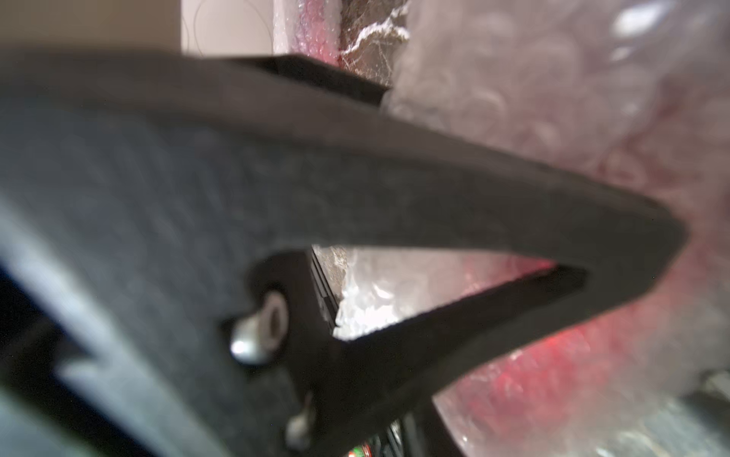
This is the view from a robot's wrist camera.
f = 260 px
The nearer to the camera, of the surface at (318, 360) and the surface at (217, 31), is the surface at (318, 360).
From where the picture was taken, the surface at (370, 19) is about 211 mm away.
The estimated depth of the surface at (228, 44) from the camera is 407 mm.
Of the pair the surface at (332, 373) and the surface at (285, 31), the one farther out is the surface at (285, 31).
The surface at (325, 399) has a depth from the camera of 45 mm.
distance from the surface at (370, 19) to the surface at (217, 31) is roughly 322 mm
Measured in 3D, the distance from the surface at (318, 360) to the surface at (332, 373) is 7 mm.
